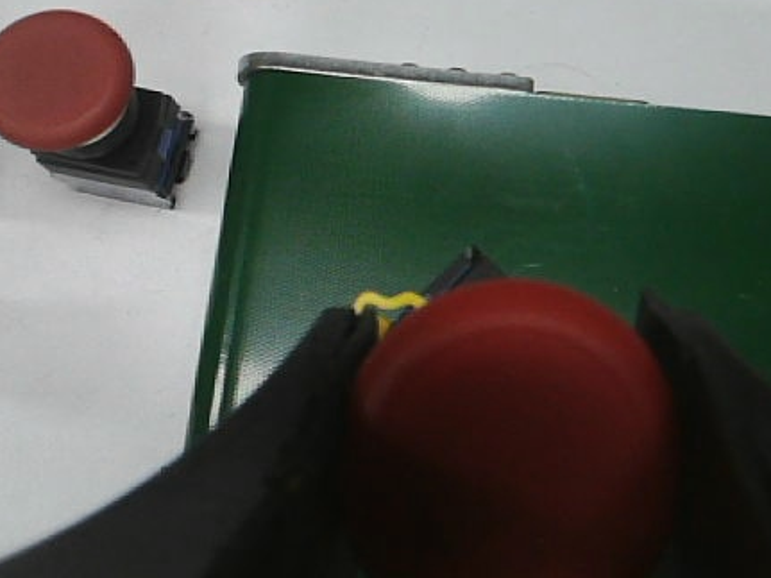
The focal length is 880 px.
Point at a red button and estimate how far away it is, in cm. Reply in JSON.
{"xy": [58, 72], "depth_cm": 22.6}
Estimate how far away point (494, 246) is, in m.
0.231
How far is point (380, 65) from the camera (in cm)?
24.1
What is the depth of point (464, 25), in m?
0.324
